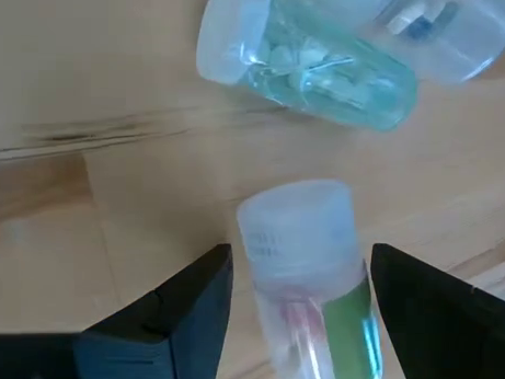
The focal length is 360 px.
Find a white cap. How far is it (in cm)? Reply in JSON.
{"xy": [297, 232], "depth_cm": 8.8}
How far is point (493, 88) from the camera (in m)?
0.15
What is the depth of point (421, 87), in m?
0.13
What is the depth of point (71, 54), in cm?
7.9
